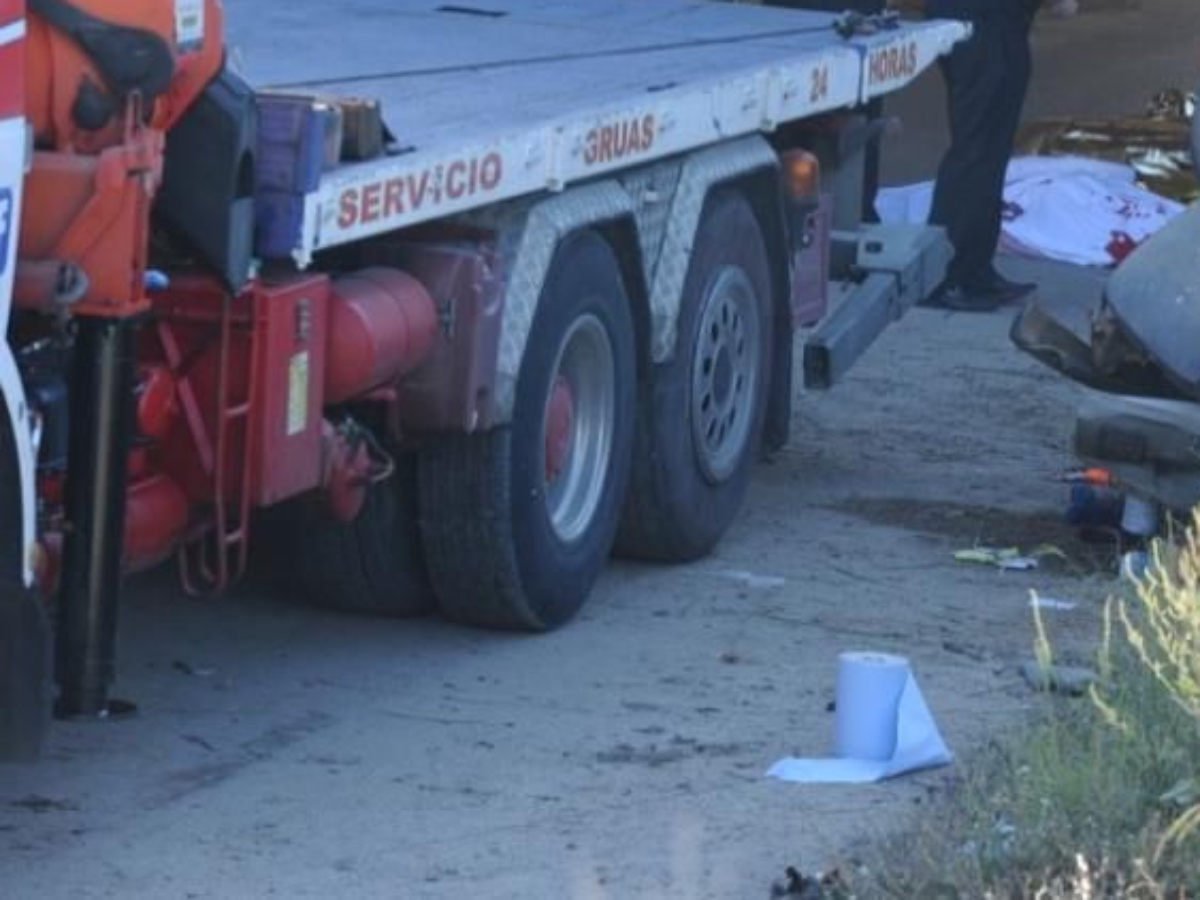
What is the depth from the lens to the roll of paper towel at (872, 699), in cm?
1425.8
